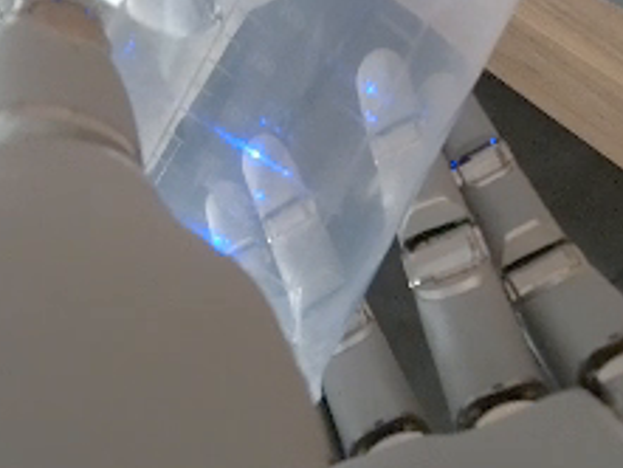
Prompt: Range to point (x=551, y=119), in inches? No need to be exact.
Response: 24

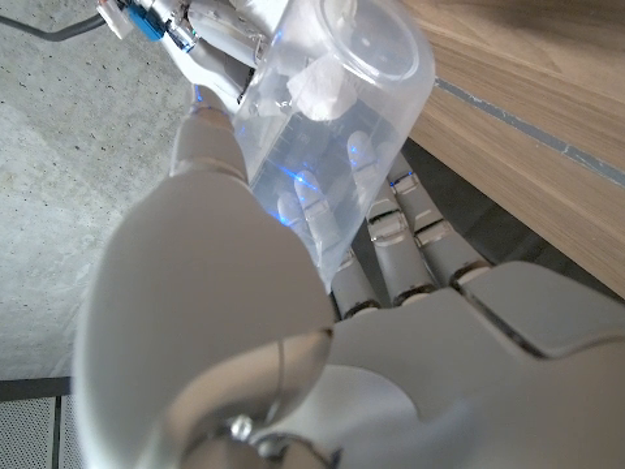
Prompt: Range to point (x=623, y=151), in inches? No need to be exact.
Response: 7

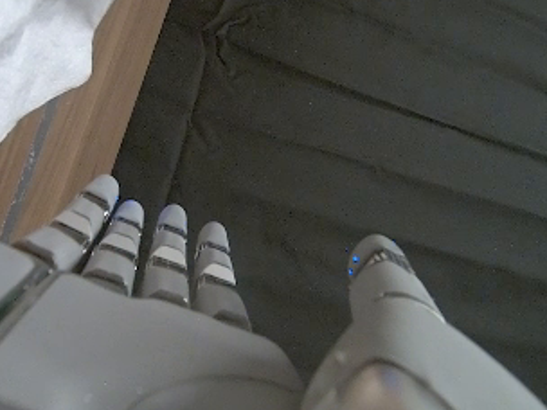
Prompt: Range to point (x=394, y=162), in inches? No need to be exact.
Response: 24

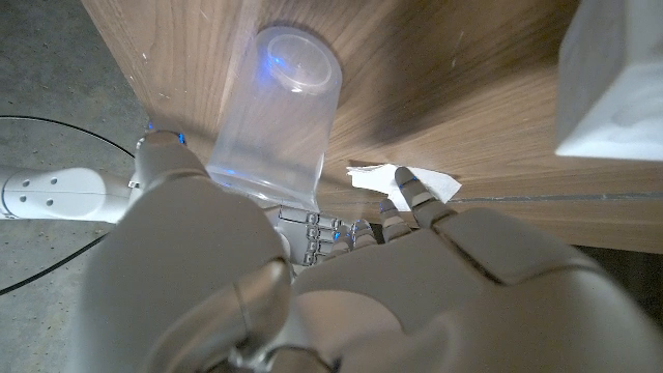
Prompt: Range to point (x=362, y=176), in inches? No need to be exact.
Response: 14

